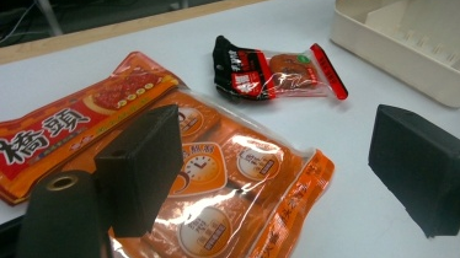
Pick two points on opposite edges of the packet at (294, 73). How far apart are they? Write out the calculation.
Physical span ≈ 15.2 cm
Opposite edges: (214, 66), (339, 77)
Span in pixels = √((339 - 214)² + (77 - 66)²) = 125 px
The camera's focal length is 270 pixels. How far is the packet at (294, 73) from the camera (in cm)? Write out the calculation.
Distance = focal length · physical span / span in pixels = 270 · 15.2 / 125 = 32.8 cm
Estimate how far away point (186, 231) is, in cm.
17.2
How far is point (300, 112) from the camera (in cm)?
30.1
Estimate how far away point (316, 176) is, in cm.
23.3
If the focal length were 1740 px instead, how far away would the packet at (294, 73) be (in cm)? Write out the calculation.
Distance = focal length · physical span / span in pixels = 1740 · 15.2 / 125 = 211.6 cm
